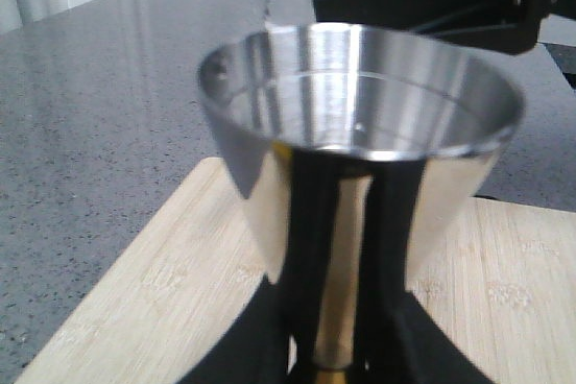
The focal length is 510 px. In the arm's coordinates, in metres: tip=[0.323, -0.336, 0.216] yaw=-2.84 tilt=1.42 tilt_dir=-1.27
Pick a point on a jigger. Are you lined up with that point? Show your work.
Jigger: pixel (360, 139)
Spot straight below the gripper: (332, 306)
Gap right in the image ≈ 0.003 m
Gap up in the image ≈ -0.003 m
Image right, in the arm's axes = (cos(yaw), sin(yaw)) = (cos(-2.84), sin(-2.84)) = (-0.955, -0.297)
Image up, in the arm's axes = (-sin(yaw), cos(yaw)) = (0.297, -0.955)
Move = gap right × image right + gap up × image up = 0.003 × (-0.955, -0.297) + (-0.003) × (0.297, -0.955) = (-0.004, 0.002) m
New position = tip + move = (0.323, -0.336) + (-0.004, 0.002) = (0.319, -0.334) m
Length of the move = √((-0.004)² + 0.002²) = 0.004 m
Lined up (within 0.02 m)? 0.004 < 0.02, so yes
